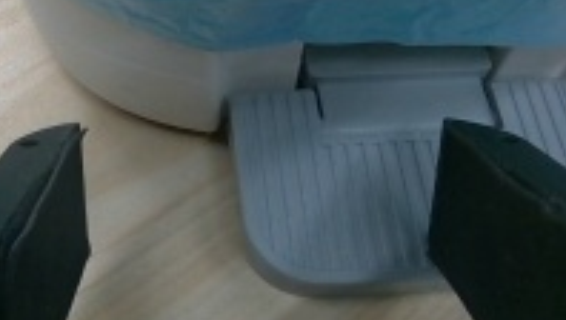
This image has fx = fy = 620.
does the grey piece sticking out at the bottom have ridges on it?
yes, it has ridges

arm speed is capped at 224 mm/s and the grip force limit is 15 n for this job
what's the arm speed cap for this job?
224 mm/s

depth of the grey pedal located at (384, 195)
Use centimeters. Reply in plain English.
Relative to the camera, the grey pedal located at (384, 195) sits at a depth of 12.0 centimeters.

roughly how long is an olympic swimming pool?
50 metres

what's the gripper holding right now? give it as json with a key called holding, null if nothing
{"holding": null}

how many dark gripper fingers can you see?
there are two dark gripper fingers.

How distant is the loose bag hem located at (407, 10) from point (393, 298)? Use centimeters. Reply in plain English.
The direct distance between point (393, 298) and the loose bag hem located at (407, 10) works out to 5.4 centimeters.

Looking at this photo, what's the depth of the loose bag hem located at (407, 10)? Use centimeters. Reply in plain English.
The camera sees the loose bag hem located at (407, 10) at a depth of 9.8 centimeters.

